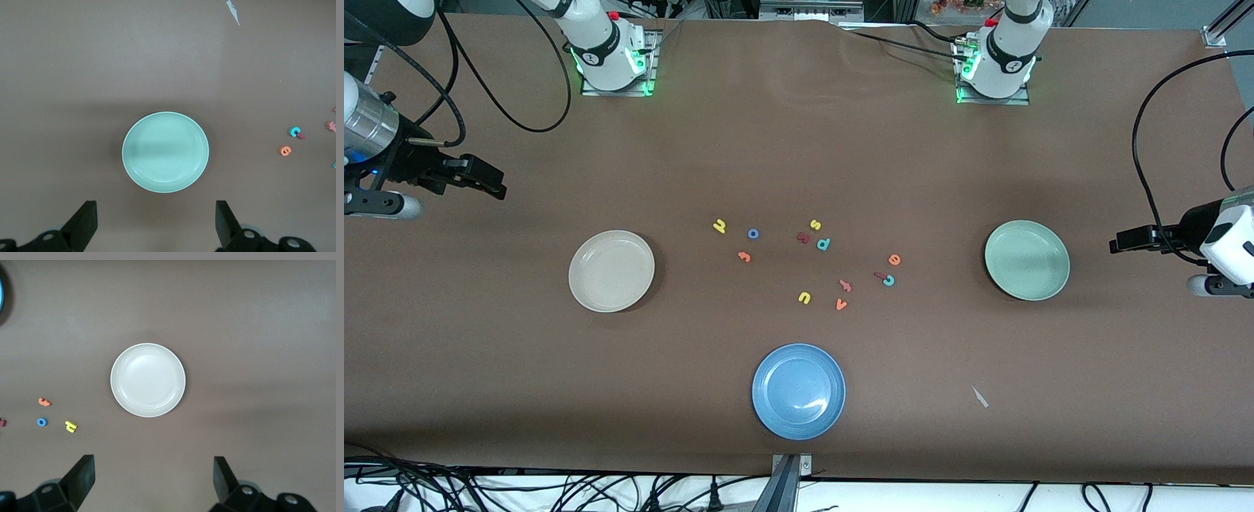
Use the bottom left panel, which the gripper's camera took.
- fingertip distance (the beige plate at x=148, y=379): 0.403 m.
